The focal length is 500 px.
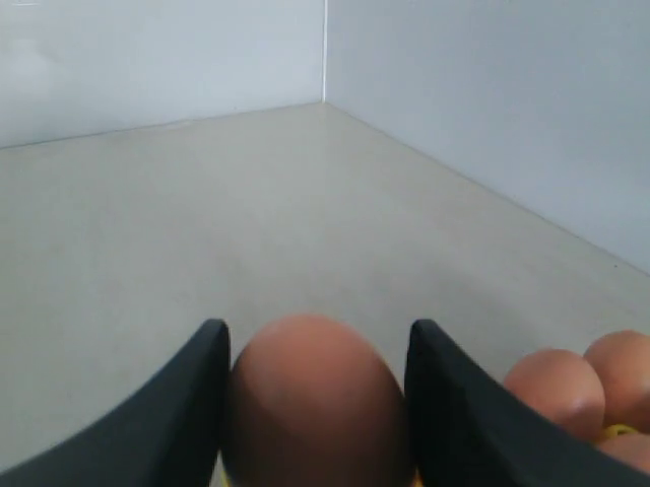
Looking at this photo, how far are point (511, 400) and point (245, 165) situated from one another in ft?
1.78

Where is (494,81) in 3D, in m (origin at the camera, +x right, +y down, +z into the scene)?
(0.171, -0.142, 0.506)

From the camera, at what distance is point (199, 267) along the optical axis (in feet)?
1.35

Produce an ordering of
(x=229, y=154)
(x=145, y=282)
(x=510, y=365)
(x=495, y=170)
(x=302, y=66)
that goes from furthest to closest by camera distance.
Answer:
(x=302, y=66)
(x=229, y=154)
(x=495, y=170)
(x=145, y=282)
(x=510, y=365)

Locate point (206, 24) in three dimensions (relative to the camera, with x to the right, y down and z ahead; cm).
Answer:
(-15.5, -26.5, 67.2)

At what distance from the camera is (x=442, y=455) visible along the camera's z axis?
9.2 cm

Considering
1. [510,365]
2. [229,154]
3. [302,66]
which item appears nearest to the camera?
[510,365]

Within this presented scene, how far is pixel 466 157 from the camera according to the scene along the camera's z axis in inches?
22.39

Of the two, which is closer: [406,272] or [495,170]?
[406,272]

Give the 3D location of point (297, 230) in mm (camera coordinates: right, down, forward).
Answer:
(-25, 7, 469)

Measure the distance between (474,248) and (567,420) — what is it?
0.801 ft

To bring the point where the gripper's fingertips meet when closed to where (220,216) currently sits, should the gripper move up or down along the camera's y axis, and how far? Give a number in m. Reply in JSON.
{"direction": "up", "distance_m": 0.039}

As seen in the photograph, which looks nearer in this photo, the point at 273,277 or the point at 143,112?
the point at 273,277

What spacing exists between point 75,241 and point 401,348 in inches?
11.71

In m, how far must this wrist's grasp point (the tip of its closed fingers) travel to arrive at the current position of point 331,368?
0.02

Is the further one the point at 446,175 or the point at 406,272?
the point at 446,175

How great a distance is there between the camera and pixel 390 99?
66.3 cm

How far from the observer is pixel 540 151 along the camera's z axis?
480mm

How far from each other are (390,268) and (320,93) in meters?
0.47

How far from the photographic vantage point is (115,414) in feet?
0.26

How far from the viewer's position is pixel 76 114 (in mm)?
646

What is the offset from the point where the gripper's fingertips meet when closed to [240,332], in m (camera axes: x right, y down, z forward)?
(-0.057, 0.043, 0.226)

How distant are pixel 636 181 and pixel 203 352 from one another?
1.373 ft

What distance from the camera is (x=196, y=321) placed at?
1.166 feet

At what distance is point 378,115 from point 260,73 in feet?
0.62

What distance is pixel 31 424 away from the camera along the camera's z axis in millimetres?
278

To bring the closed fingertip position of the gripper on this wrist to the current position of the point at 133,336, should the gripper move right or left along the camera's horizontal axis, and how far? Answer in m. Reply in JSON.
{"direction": "left", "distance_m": 0.128}
